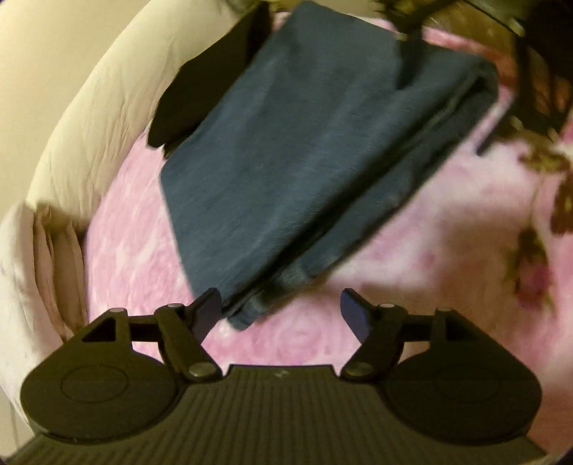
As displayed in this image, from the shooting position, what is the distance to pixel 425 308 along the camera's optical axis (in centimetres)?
14.2

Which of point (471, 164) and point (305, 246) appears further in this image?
point (305, 246)

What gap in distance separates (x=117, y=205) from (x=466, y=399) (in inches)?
28.19

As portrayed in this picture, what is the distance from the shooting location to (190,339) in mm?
76

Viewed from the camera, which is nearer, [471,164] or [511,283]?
[511,283]

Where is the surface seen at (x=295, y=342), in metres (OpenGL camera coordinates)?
(0.007, -0.082, -0.187)

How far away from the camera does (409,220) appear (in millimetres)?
166

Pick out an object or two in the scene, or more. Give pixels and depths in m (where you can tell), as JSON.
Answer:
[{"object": "cream pillow", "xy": [90, 118], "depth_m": 0.572}, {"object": "black cloth", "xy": [201, 86], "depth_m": 0.385}, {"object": "pink bedspread", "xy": [412, 304]}, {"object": "folded blue garment", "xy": [304, 161]}]

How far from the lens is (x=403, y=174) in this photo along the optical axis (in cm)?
17.2

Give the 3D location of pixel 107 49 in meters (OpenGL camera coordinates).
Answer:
(-0.572, 0.590, -0.560)

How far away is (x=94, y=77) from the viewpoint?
1.768 feet

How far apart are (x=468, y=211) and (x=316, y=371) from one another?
0.469 feet

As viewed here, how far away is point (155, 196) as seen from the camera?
1.441ft

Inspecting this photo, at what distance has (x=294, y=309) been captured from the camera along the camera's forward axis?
0.20 meters

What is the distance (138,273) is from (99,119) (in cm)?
53.3

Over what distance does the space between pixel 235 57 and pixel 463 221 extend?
1.341 ft

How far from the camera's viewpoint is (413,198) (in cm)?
16.9

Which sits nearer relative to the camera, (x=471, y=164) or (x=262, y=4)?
(x=471, y=164)
